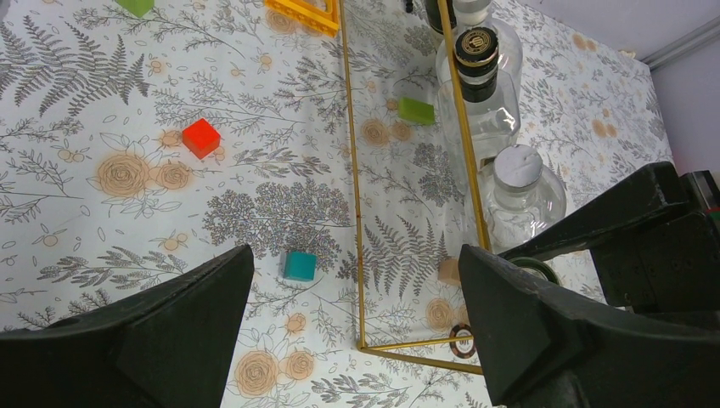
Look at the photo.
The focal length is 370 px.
A hand sweeping in sideways from the right side of the frame would come level with which one first, the green cube at pixel <416, 110> or the red cube at pixel <201, 138>?
(1) the red cube (2) the green cube
2
The gripper is over the green cube at pixel <416, 110> and must go to the teal cube at pixel <299, 265>. Which way across the image should it move, left or right?
(1) right (2) left
2
